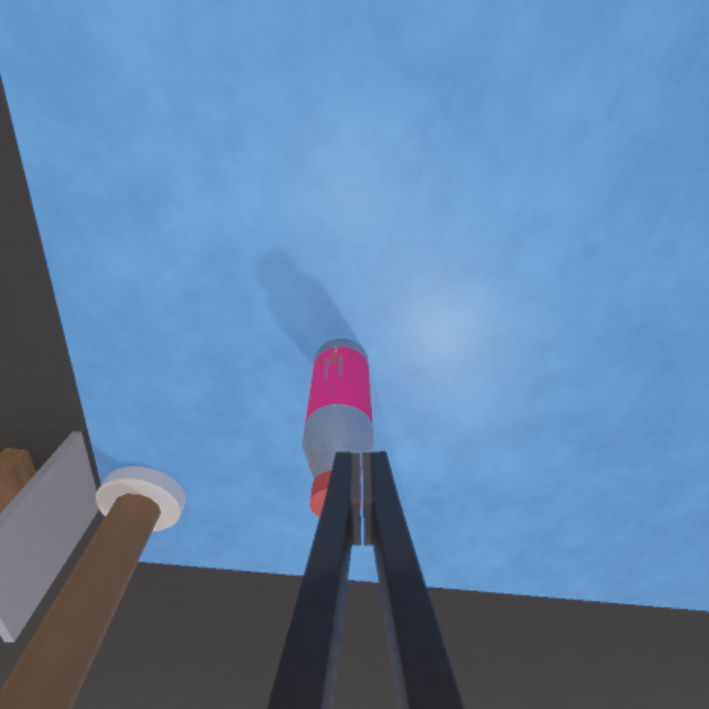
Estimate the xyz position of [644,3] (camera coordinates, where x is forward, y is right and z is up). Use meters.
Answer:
(0.233, 0.170, 0.205)

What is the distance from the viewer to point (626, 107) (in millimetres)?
259

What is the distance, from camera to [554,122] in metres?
0.26

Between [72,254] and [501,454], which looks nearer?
[72,254]

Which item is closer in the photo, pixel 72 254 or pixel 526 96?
pixel 526 96

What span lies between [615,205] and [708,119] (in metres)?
0.07

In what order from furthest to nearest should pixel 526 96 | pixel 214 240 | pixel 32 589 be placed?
pixel 32 589, pixel 214 240, pixel 526 96

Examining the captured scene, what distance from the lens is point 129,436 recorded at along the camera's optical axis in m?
0.41

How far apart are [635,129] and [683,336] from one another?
0.19 meters

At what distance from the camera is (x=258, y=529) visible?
0.48 metres

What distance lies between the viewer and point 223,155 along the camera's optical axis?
27.2 centimetres

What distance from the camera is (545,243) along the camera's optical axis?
12.01 inches

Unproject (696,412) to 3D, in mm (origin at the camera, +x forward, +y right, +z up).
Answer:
(394, 343, -58)

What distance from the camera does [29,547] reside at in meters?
1.31

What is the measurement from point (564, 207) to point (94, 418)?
0.46 meters

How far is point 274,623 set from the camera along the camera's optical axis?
2.31 m

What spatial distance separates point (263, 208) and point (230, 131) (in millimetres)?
52
